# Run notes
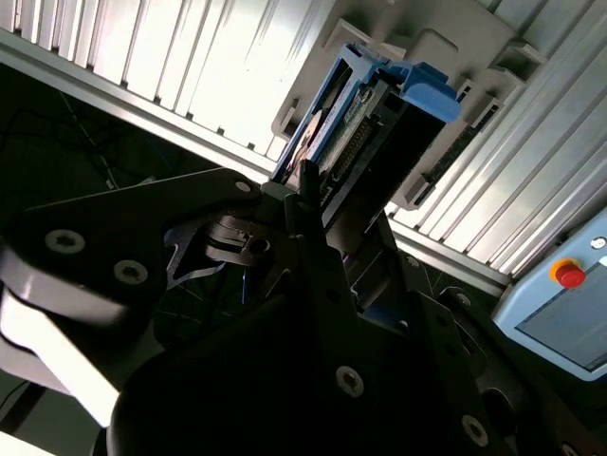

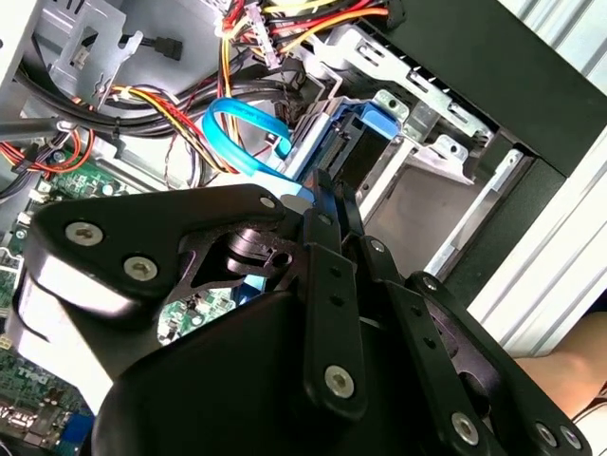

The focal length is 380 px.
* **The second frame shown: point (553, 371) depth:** 15.1 in
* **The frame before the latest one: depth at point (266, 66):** 16.1 in
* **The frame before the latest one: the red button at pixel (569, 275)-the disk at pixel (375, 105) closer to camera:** the disk
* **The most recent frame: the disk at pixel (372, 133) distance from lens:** 6.7 in
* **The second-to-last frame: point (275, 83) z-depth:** 16.4 in
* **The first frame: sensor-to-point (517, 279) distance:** 20.8 in
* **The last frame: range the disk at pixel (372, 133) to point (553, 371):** 14.5 in
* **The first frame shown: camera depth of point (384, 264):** 4.8 in
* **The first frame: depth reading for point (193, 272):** 4.1 in
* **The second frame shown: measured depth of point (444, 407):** 2.7 in
